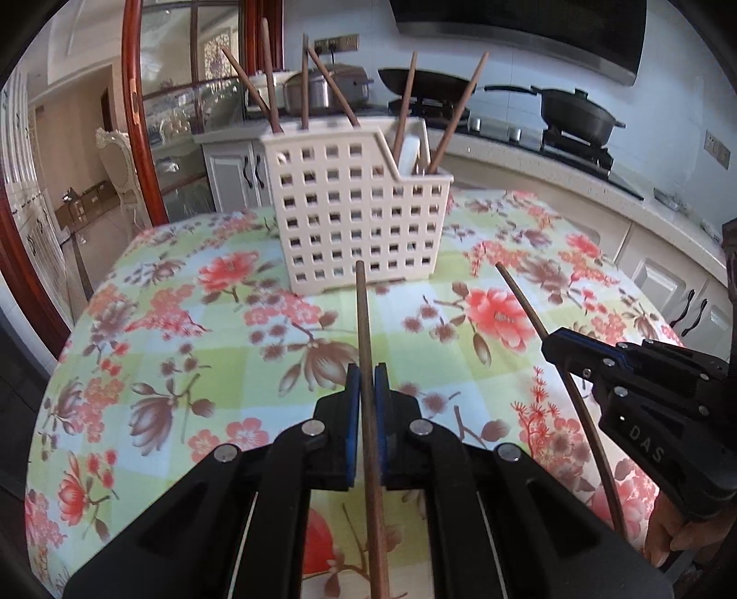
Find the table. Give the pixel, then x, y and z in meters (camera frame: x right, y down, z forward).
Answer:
(184, 332), at (-0.173, 0.028, 0.229)

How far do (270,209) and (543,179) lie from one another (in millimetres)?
520

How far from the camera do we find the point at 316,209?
0.209 meters

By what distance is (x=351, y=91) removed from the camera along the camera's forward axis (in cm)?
86.6

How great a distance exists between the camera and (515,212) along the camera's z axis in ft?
1.443

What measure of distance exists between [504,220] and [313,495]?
0.444 meters

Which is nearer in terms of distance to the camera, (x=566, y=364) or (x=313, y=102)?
(x=566, y=364)

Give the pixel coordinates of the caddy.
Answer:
(355,217)

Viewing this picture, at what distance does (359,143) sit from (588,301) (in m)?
0.306

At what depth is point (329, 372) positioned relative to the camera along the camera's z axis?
8.06 inches

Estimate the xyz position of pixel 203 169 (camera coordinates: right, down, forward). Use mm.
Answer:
(-861, -701, 1191)

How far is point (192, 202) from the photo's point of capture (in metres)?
1.209

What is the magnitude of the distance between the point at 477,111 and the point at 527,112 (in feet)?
0.673

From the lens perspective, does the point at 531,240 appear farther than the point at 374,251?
Yes

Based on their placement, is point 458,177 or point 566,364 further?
point 458,177

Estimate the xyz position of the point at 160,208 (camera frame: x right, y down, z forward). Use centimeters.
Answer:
(-97.1, -44.3, 101.7)

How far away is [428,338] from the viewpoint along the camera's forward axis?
229mm

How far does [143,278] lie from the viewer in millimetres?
294

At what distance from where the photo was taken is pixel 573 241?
1.241 ft
